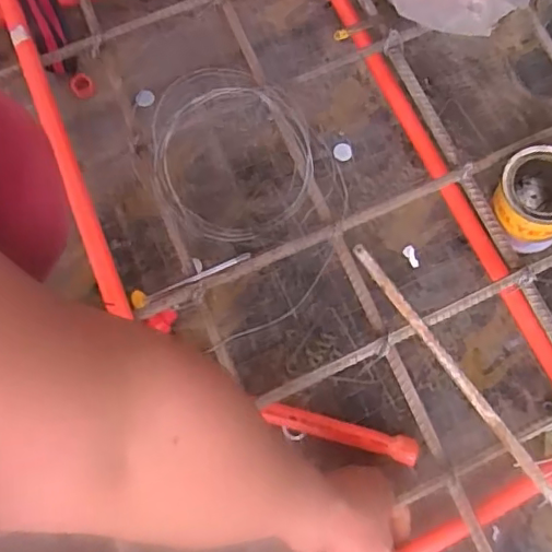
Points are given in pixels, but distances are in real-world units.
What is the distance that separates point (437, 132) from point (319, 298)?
23.0 centimetres

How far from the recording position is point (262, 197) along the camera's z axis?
732 mm

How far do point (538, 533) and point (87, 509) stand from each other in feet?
1.602

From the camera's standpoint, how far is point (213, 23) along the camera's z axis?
76.9 centimetres

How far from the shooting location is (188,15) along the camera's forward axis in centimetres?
77.7

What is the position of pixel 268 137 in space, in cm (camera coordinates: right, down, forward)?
(-0.8, -16.6, 73.1)

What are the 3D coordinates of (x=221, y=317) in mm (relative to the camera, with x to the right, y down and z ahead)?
(-59, 45, 705)

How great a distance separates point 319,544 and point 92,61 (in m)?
0.578

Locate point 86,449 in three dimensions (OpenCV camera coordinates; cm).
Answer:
(-7.6, 7.0, 26.7)

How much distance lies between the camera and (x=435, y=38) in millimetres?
755

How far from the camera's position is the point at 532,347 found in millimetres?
623

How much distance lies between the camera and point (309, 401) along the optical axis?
2.187ft

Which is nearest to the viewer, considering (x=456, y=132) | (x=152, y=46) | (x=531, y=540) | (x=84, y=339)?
(x=84, y=339)

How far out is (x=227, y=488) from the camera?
38.0cm

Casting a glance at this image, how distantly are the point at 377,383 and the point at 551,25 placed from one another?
0.516 m

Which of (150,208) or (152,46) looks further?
(152,46)

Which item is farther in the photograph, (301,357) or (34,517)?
(301,357)

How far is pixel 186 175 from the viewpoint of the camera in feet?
2.471

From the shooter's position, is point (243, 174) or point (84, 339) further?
point (243, 174)

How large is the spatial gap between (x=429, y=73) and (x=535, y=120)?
0.149 meters

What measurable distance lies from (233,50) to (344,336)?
37.2 cm

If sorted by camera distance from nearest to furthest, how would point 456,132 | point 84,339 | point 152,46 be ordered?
point 84,339 < point 456,132 < point 152,46

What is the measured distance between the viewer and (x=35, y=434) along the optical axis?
9.52 inches
